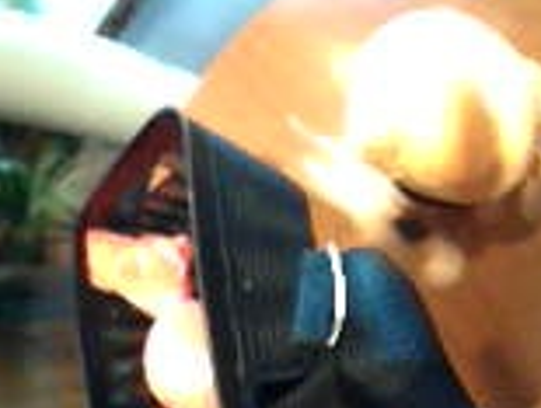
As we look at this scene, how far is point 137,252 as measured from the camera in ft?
0.98

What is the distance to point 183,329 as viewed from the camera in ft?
0.73

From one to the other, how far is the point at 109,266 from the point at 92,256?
43 mm

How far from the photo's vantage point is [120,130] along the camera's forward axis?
1.38 m

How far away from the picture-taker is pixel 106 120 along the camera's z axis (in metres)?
1.28

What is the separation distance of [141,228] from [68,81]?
4.004ft

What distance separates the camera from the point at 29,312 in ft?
4.96

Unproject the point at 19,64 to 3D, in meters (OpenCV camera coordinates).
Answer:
(-1.083, -0.686, 0.809)

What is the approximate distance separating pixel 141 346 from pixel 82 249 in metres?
0.17

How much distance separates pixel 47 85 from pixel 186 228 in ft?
4.12

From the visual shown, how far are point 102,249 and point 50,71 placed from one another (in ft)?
4.06

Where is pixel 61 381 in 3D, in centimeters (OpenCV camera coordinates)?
(-106.8, 94.7, 95.3)

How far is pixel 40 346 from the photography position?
116.5 cm

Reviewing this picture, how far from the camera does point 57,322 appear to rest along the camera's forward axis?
1.51m

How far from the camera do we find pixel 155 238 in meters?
0.32

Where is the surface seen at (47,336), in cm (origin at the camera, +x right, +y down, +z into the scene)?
(-149.5, 90.6, 129.8)

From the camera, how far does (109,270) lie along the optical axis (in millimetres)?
297
